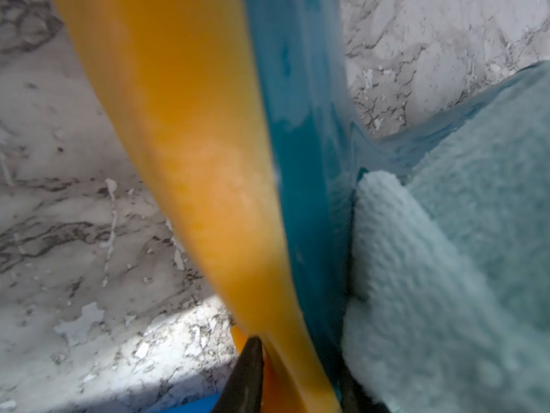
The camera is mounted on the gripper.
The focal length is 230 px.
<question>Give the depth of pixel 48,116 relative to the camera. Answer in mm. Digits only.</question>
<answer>87</answer>
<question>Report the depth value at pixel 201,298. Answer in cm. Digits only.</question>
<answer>11.7</answer>
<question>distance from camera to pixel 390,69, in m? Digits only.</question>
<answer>0.145</answer>
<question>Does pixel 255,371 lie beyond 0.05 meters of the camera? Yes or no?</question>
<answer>yes</answer>
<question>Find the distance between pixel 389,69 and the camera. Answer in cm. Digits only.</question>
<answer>14.5</answer>
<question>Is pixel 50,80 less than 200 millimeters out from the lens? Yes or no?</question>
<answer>yes</answer>
